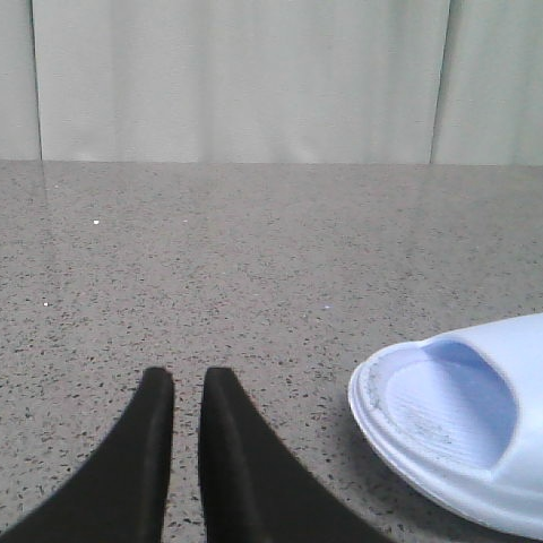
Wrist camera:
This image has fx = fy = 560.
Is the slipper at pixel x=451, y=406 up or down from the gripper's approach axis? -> The gripper should go down.
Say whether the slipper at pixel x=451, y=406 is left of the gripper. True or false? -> false
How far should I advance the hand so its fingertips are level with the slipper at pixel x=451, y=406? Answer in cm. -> About 8.4 cm along the axis.
